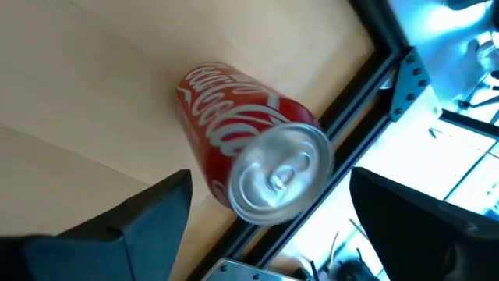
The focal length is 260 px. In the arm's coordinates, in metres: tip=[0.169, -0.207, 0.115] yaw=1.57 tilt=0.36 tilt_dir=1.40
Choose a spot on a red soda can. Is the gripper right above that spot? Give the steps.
Red soda can: at (249, 165)
Where the gripper would land: (268, 178)
Offset right in the image ≈ -0.009 m
Offset up in the image ≈ 0.009 m
Image right, in the arm's axes = (cos(yaw), sin(yaw)) = (cos(1.57), sin(1.57)) = (0.001, 1.000)
Image up, in the arm's axes = (-sin(yaw), cos(yaw)) = (-1.000, 0.001)
Move = offset right × image right + offset up × image up = -0.009 × (0.001, 1.000) + 0.009 × (-1.000, 0.001) = (-0.009, -0.009) m
New position = tip + move = (0.169, -0.207) + (-0.009, -0.009) = (0.160, -0.216) m
Distance to move = √((-0.009)² + (-0.009)²) = 0.013 m
Lined up (within 0.02 m)? 0.013 < 0.02, so yes
